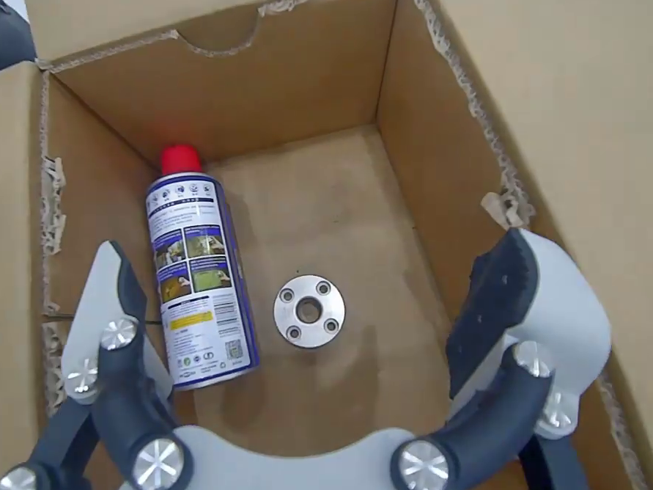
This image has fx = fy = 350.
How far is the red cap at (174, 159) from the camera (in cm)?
28.6
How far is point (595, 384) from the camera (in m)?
0.128
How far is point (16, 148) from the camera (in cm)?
17.9
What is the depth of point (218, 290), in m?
0.247
